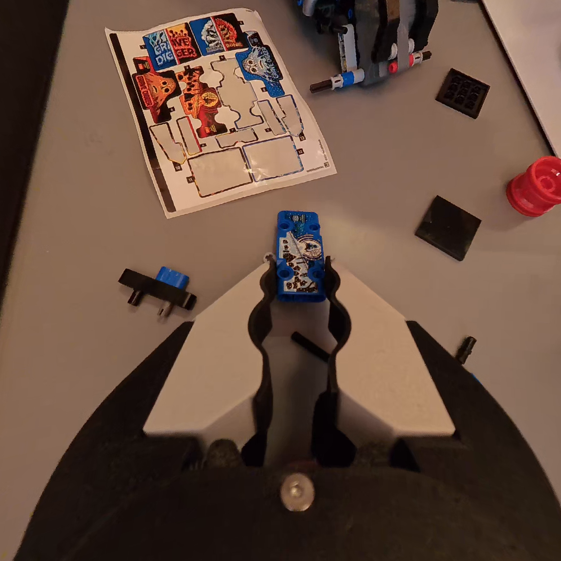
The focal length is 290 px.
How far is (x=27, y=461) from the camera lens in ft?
0.439

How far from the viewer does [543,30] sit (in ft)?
0.739

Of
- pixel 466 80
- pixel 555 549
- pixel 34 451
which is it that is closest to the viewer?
pixel 555 549

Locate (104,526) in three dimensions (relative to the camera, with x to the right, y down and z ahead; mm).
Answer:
(-27, 39, 46)

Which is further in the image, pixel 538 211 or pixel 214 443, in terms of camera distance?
pixel 538 211

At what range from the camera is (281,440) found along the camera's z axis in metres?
0.138

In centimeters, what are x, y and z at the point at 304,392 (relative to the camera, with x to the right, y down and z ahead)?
(1.4, 5.7, 14.4)

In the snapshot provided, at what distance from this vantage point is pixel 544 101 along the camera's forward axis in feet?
0.667

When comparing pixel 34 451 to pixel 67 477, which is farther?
pixel 34 451

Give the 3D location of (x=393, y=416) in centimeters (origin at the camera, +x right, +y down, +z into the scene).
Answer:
(2.6, 3.1, 6.3)

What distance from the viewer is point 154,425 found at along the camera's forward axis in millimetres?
64

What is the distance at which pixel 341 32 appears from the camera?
0.599 feet

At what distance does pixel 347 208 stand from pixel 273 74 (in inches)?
4.39

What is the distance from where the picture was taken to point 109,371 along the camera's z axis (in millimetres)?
146

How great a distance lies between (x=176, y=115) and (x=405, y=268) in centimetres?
17.1

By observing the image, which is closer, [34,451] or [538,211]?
[34,451]

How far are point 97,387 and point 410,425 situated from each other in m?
0.143

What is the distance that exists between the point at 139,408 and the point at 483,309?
17.6 cm

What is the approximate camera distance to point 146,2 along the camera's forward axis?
0.221 meters

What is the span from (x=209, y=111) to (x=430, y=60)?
0.555 ft

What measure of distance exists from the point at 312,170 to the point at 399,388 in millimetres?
150

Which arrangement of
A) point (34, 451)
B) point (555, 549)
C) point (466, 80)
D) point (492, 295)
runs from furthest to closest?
point (466, 80) → point (492, 295) → point (34, 451) → point (555, 549)

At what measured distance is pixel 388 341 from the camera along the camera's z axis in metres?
0.083
